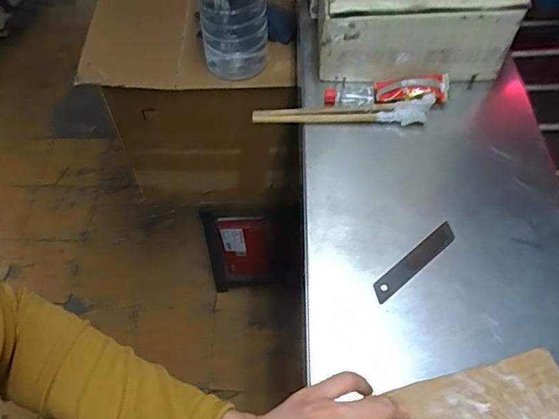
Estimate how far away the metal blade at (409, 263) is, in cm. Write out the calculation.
Edges: (376, 296), (451, 229)
Actual size ≈ 8.8 cm
Size in the image = √((451 − 376)² + (296 − 229)²) = 101 px
Focal length ≈ 480 px
Depth = focal length × actual size ÷ size in the image = 480 × 8.8 ÷ 101 = 41.8 cm
